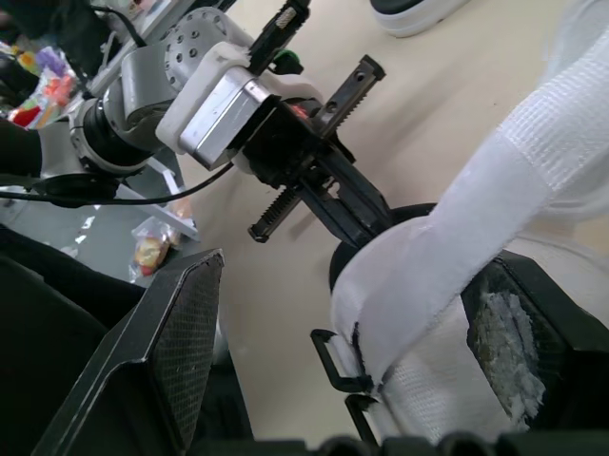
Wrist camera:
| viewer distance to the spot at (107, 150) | 289 mm |
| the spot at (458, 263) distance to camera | 87 mm |
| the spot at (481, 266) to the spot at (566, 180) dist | 25 mm |
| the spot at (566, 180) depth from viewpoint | 77 mm |
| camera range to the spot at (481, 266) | 86 mm |
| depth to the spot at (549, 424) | 65 mm |
